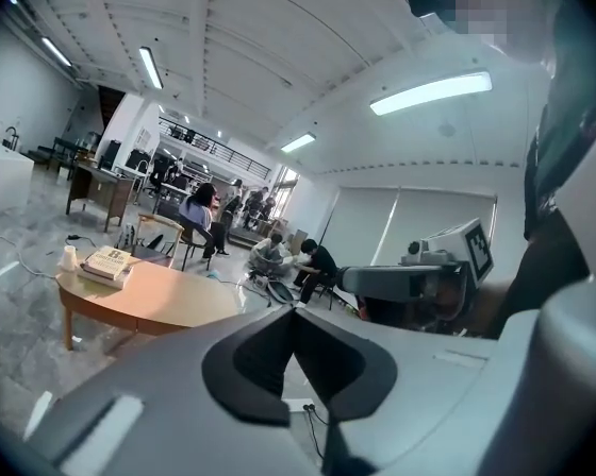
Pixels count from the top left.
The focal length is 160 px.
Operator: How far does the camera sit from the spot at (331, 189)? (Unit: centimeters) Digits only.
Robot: 438.7
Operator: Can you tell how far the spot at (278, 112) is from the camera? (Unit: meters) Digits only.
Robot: 2.511
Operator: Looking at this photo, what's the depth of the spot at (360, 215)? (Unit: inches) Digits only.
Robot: 141.0
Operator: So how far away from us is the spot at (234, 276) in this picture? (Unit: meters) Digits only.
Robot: 2.287
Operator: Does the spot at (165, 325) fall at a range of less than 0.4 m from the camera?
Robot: no
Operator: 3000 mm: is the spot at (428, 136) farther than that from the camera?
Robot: no
